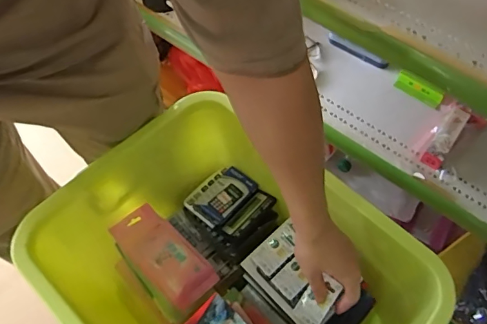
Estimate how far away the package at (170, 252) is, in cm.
70.0
